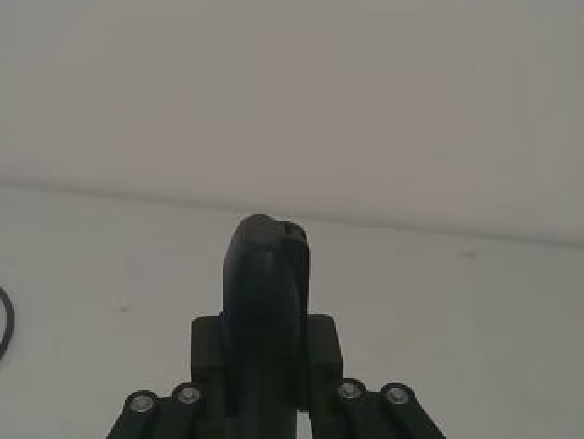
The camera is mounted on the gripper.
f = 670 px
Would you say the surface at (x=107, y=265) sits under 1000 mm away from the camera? yes
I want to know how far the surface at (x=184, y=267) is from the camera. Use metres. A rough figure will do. The surface at (x=184, y=267) lies at roughly 0.46 m from the camera.
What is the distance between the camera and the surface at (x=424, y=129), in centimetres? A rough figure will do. The distance from the camera to the surface at (x=424, y=129) is 57 cm.
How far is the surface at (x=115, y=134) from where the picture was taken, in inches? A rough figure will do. In camera coordinates, the surface at (x=115, y=134) has a depth of 23 in.
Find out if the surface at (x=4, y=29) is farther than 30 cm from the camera yes
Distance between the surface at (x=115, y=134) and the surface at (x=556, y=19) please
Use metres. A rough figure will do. Measured in 3D, the distance from the surface at (x=115, y=134) to the surface at (x=556, y=19) is 0.38 m.
